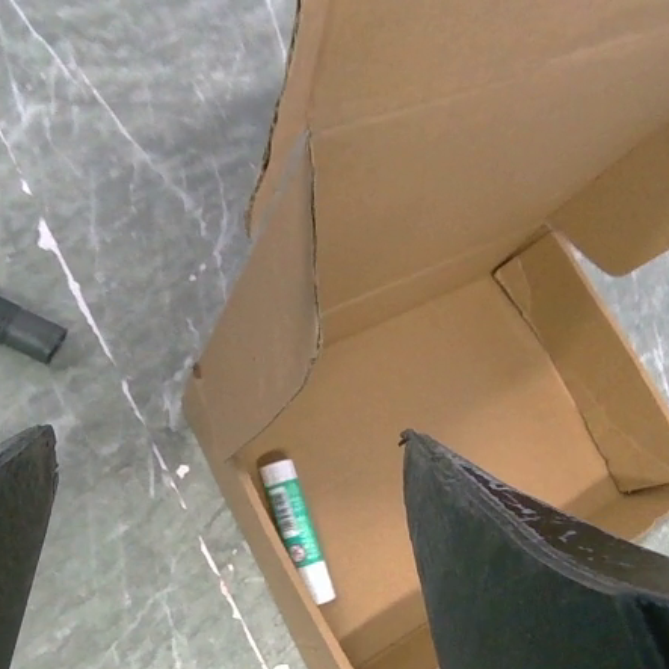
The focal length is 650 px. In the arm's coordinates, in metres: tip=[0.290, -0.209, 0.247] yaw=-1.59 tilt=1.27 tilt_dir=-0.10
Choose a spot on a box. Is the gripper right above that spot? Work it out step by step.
Box: pixel (499, 129)
Where the gripper would land: (132, 546)
Offset right in the image: about 0.097 m
Offset up in the image: about 0.123 m
Image right, in the arm's axes = (cos(yaw), sin(yaw)) = (cos(-1.59), sin(-1.59)) = (-0.019, -1.000)
Image up, in the arm's axes = (-sin(yaw), cos(yaw)) = (1.000, -0.019)
Move = offset right * image right + offset up * image up = 0.097 * (-0.019, -1.000) + 0.123 * (1.000, -0.019) = (0.121, -0.099) m
Target = tip + move = (0.290, -0.209) + (0.121, -0.099) = (0.411, -0.308) m
Length of the move = sqrt(0.121^2 + (-0.099)^2) = 0.156 m
Lined up (within 0.02 m)? 0.156 >= 0.02, so no
